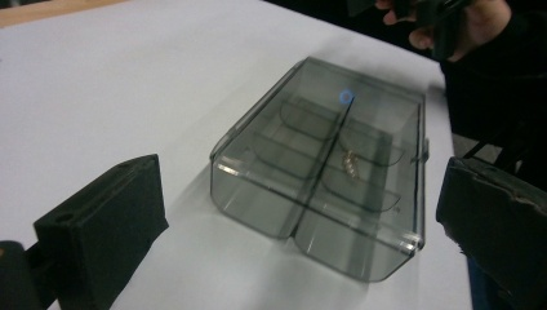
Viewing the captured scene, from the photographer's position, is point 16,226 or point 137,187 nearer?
point 137,187

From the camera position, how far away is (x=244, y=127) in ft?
0.635

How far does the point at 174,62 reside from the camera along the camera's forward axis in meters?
0.328

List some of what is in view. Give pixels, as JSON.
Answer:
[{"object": "box", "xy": [323, 160]}]

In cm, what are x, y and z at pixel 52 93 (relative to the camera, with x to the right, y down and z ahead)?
(-19.8, -5.5, 24.8)

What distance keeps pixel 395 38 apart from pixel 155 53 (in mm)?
459

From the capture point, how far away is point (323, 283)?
17.2 cm

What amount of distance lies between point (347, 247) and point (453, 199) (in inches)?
3.55

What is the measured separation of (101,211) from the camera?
0.061 meters

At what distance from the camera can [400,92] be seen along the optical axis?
0.277 m

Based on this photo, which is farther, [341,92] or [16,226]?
[341,92]

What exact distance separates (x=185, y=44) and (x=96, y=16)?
13.3cm

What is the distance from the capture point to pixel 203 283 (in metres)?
0.158

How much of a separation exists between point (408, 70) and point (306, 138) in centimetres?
28.7

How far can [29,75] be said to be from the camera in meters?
0.259

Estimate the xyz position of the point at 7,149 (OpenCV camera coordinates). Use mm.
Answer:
(-189, -4, 197)

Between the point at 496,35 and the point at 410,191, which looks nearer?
the point at 410,191

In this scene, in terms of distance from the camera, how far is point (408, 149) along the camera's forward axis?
0.782 feet
